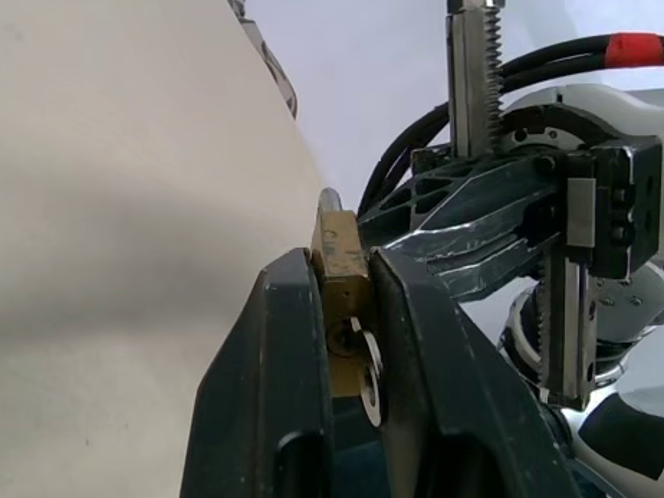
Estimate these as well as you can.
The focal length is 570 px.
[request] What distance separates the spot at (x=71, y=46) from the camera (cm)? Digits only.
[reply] 31.5
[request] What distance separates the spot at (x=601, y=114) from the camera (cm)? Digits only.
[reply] 16.8
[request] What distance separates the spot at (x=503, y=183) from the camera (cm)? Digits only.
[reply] 14.7
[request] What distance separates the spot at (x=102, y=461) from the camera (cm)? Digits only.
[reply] 21.9
